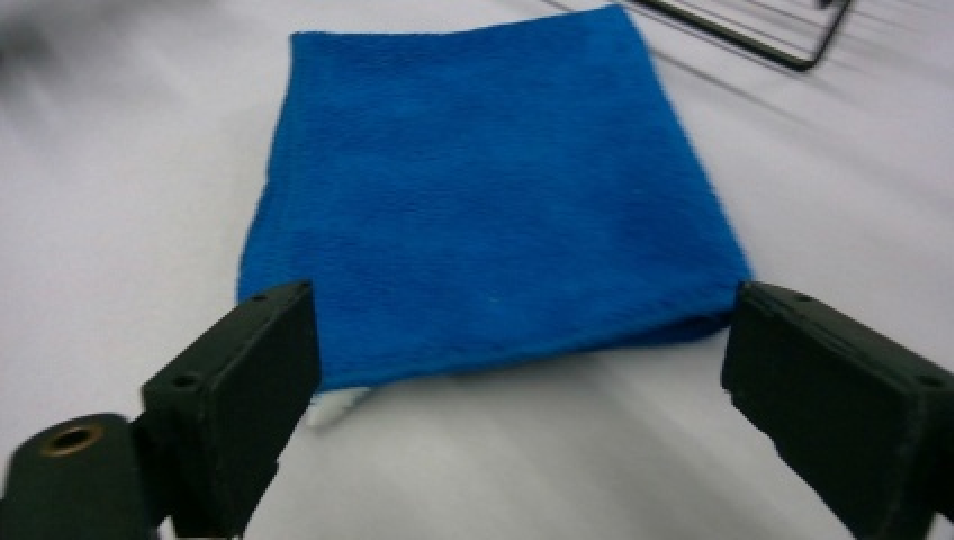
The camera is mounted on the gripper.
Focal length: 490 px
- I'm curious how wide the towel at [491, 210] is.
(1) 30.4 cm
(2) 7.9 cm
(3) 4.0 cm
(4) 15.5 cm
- 4
